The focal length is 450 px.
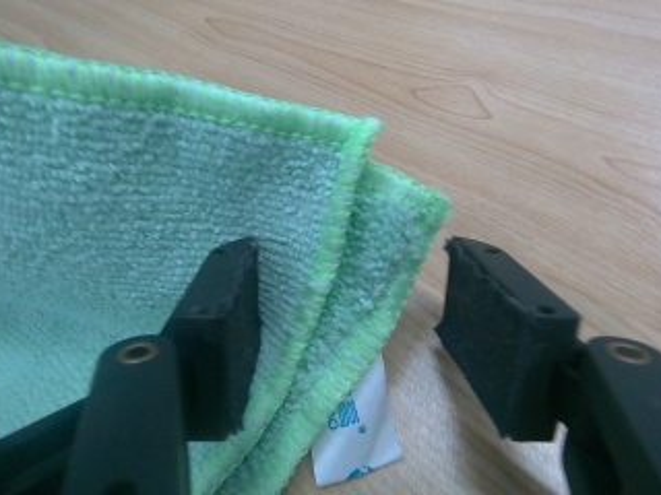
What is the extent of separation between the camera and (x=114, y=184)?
3.52 inches

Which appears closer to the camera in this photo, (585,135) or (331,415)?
(331,415)

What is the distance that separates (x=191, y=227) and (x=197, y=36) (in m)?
0.163

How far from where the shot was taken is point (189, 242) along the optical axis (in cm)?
9.7

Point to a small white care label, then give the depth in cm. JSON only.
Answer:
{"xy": [350, 427], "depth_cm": 9.8}

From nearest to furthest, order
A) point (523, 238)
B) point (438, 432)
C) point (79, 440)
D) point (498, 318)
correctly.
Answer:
point (79, 440) < point (498, 318) < point (438, 432) < point (523, 238)

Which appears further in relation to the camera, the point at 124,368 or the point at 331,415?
the point at 331,415

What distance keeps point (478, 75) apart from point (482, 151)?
0.040 m

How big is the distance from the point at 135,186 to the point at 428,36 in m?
0.148

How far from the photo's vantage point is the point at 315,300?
3.61 inches

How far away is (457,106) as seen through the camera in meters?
0.161

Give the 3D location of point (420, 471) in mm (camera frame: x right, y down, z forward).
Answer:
(20, 49, 98)

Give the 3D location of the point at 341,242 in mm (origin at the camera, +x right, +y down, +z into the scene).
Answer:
(2, -1, 89)

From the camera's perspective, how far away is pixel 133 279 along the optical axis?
3.97 inches

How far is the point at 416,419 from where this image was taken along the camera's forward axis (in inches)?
4.10

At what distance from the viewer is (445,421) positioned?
4.06 inches

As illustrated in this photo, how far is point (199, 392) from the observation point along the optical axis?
71mm
